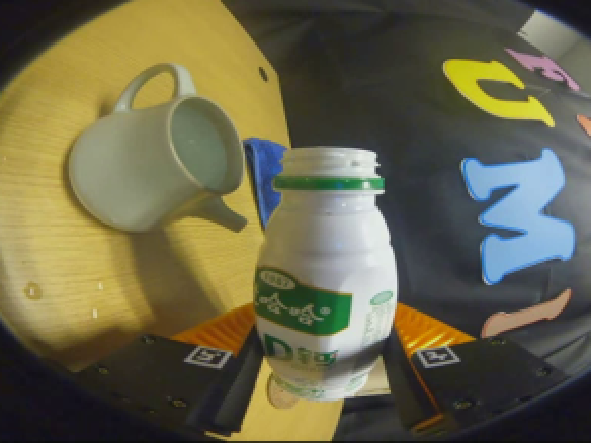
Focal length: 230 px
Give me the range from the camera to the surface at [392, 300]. The surface at [392, 300] sits about 3.5 inches away.
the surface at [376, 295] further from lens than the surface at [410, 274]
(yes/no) No
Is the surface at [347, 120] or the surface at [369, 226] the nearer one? The nearer one is the surface at [369, 226].
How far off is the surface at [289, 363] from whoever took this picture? About 3.5 inches from the camera.
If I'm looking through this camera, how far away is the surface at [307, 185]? 3.1 inches.
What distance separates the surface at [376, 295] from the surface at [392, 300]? Just about 0.6 inches.
